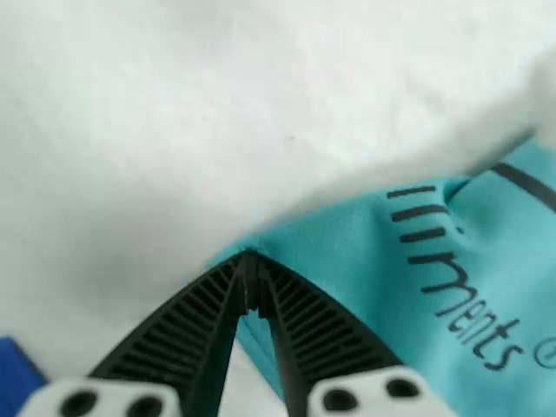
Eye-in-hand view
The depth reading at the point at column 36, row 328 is 13.8 centimeters.
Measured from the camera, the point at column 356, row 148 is 11.4 centimeters away.
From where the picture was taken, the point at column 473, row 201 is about 12.3 centimeters away.
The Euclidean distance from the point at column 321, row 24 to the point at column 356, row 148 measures 3.5 centimeters.
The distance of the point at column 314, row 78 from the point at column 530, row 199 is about 7.3 centimeters.
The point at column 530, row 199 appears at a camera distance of 11.7 centimeters.
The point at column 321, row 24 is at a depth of 10.3 centimeters.
